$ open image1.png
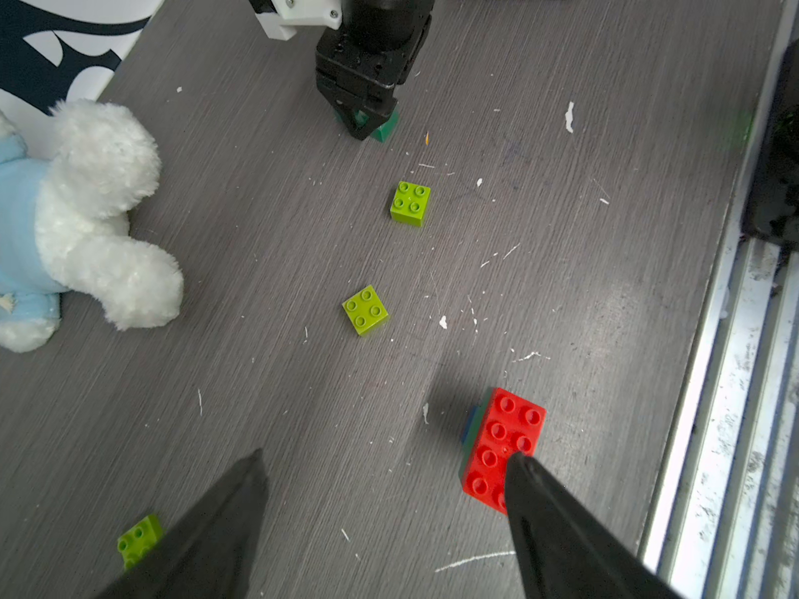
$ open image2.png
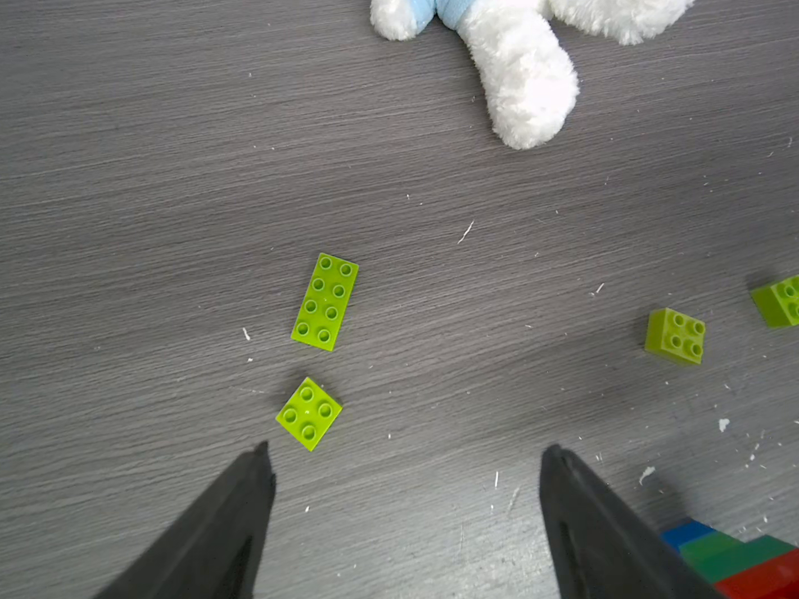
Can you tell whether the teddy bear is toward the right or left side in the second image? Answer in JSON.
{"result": "right"}

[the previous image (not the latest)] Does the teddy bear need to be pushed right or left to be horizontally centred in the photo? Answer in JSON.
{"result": "right"}

